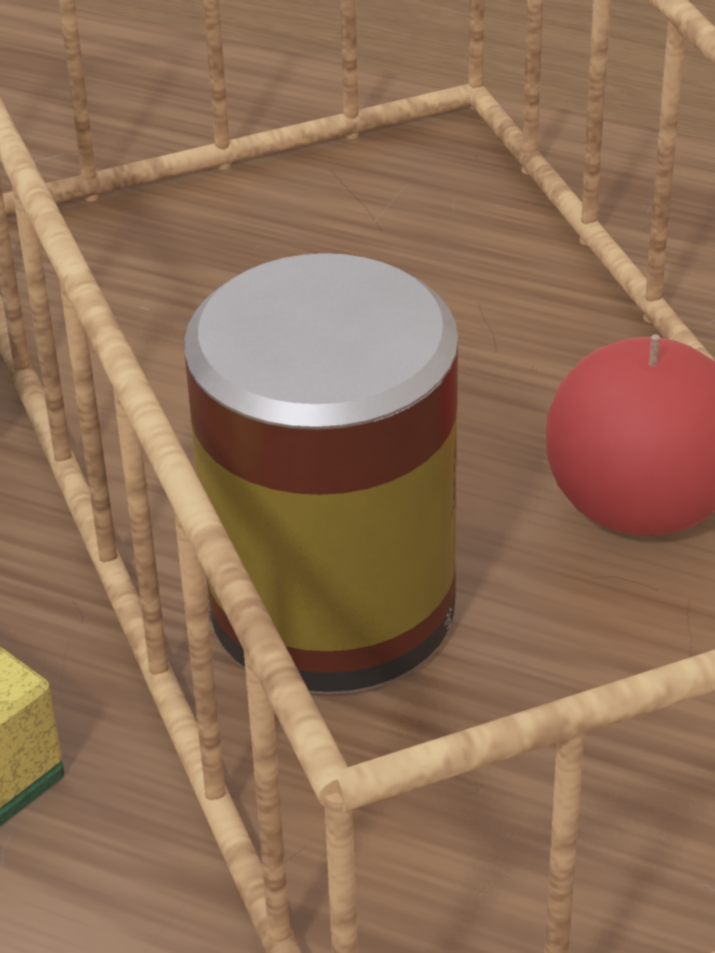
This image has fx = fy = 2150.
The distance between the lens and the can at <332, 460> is 0.561 m.
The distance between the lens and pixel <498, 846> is 0.584 m.
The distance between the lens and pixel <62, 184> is 0.810 m.
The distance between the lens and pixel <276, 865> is 0.529 m.
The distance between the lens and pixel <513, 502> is 0.687 m.
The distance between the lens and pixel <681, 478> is 0.637 m.
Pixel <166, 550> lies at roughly 0.674 m from the camera.
